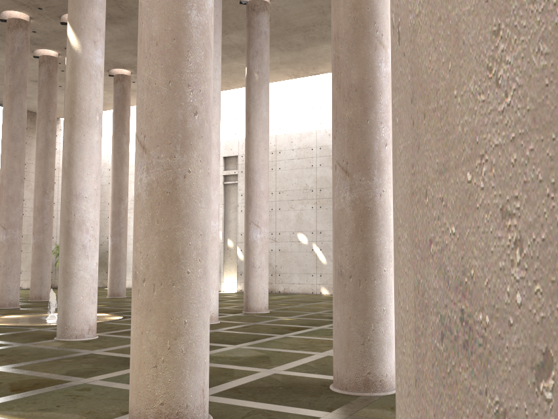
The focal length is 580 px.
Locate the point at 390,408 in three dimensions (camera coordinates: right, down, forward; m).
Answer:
(1.23, 2.21, 6.43)

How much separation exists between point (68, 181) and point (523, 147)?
12.2m

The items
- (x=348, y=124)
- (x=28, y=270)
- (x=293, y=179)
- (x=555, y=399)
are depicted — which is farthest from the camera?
(x=28, y=270)

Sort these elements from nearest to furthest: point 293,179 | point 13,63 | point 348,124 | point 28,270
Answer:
point 348,124
point 13,63
point 293,179
point 28,270

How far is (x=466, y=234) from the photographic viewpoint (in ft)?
3.76

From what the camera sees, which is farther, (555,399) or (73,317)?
(73,317)

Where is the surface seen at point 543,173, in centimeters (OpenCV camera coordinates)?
(48, -7, 106)

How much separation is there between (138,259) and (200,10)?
264cm

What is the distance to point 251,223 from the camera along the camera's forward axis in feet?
61.3

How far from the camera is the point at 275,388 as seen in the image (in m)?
7.45

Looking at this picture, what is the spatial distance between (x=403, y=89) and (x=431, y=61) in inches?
4.8

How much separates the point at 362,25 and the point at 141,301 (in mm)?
4458

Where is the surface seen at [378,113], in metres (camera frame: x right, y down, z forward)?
(1.27, -1.23, 7.43)

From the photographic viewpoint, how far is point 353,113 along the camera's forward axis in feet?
24.4

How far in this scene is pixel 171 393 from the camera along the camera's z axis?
5579 mm

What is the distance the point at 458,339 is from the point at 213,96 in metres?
15.1

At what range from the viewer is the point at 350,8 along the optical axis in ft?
24.8

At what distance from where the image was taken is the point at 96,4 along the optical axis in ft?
41.8

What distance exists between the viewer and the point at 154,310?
5648 millimetres

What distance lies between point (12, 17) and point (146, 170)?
18.6m

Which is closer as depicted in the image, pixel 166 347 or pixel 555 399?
pixel 555 399

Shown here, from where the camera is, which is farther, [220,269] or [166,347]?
[220,269]

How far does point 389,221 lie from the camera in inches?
292
